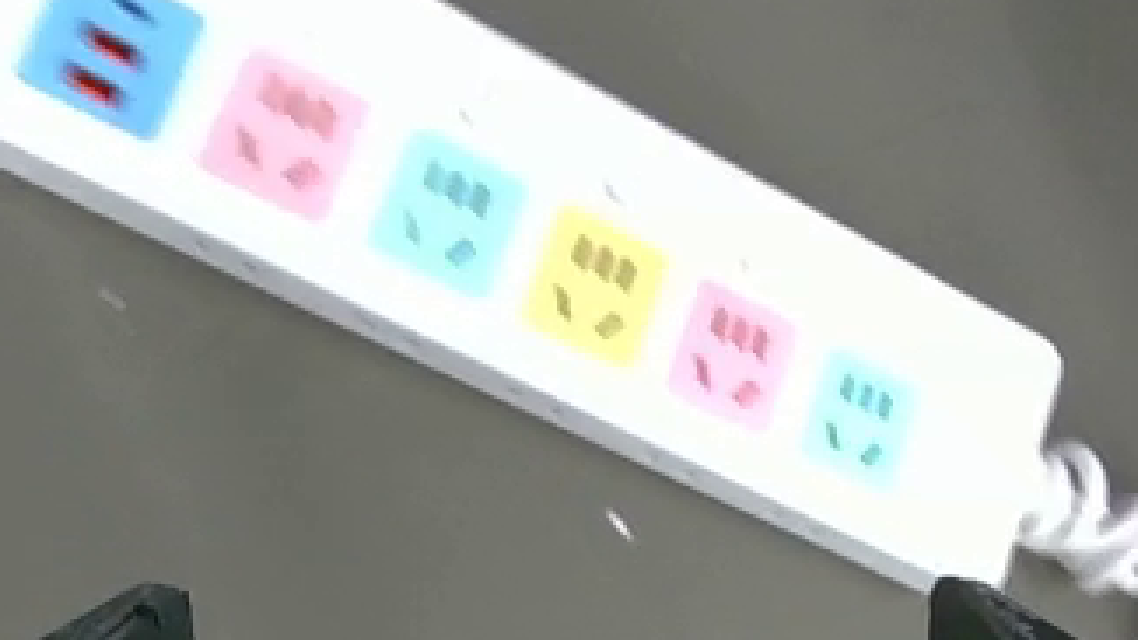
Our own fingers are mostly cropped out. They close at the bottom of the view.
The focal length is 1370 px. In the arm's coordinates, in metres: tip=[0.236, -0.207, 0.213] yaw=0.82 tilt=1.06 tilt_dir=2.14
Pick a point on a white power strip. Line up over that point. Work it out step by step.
White power strip: pixel (159, 50)
Going straight down, the gripper lands at: (242, 622)
Error right in the picture ≈ -0.028 m
Error up in the picture ≈ 0.126 m
Picture right, in the arm's axes = (cos(yaw), sin(yaw)) = (cos(0.82), sin(0.82)) = (0.682, 0.731)
Picture up, in the arm's axes = (-sin(yaw), cos(yaw)) = (-0.731, 0.682)
Move = error right * picture right + error up * picture up = -0.028 * (0.682, 0.731) + 0.126 * (-0.731, 0.682) = (-0.111, 0.065) m
New position = tip + move = (0.236, -0.207) + (-0.111, 0.065) = (0.125, -0.142) m
Distance to move = sqrt((-0.111)^2 + 0.065^2) = 0.129 m
Already lined up (within 0.02 m)? 0.129 >= 0.02, so no
